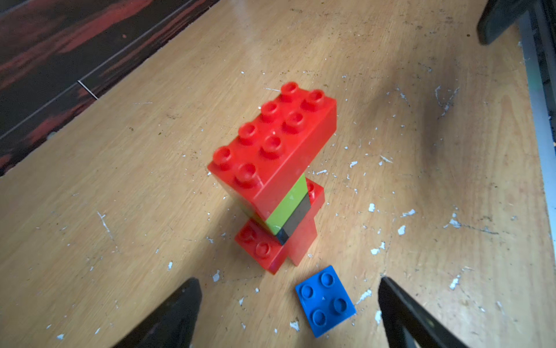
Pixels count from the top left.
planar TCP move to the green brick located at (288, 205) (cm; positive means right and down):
0.2, -3.0
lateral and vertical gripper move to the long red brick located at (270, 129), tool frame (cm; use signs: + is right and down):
-0.6, -6.5
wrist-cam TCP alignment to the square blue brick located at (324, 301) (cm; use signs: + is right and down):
2.8, 4.5
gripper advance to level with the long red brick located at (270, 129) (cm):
2.7
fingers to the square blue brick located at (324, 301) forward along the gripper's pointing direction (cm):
2.1
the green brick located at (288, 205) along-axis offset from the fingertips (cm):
2.1
